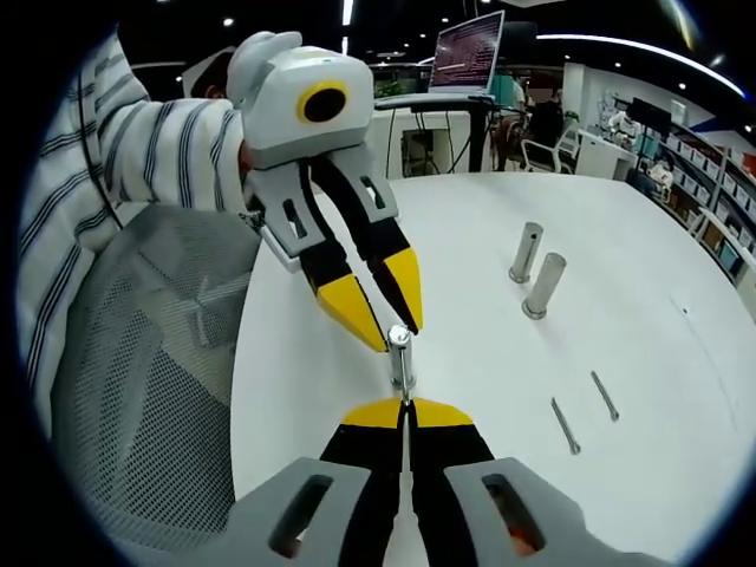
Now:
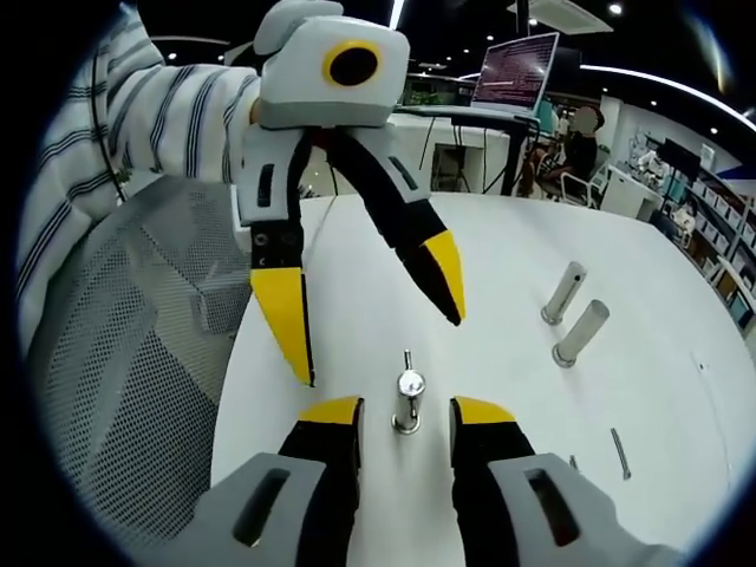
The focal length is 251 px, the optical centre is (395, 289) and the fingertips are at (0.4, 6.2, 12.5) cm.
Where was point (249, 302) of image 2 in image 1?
[243, 312]
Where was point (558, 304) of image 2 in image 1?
[522, 262]
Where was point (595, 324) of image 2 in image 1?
[555, 274]
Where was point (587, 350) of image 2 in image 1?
[554, 299]
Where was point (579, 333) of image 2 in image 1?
[543, 285]
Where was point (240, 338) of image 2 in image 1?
[239, 347]
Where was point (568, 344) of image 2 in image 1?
[535, 297]
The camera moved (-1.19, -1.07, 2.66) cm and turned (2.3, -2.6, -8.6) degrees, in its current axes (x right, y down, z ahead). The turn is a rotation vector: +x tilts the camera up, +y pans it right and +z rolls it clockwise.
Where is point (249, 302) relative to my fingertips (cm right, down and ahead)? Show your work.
In image 1: (243, 312)
Lens distortion: too large to triangulate
Depth ≈ 22.9 cm
Right of the camera ≈ -15.1 cm
Down from the camera ≈ 1.4 cm
Offset = (right, down, depth) - fingertips = (-15.1, 1.4, 22.9) - (0.4, 6.2, 12.5) = (-15.5, -4.8, 10.4) cm
Between the fingers? no
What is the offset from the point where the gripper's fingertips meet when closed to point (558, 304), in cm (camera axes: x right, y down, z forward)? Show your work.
In image 1: (522, 262)
Lens distortion: too large to triangulate
Depth ≈ 20.1 cm
Right of the camera ≈ 15.4 cm
Down from the camera ≈ 1.4 cm
Offset = (right, down, depth) - fingertips = (15.4, 1.4, 20.1) - (0.4, 6.2, 12.5) = (15.0, -4.8, 7.6) cm
Between the fingers? no
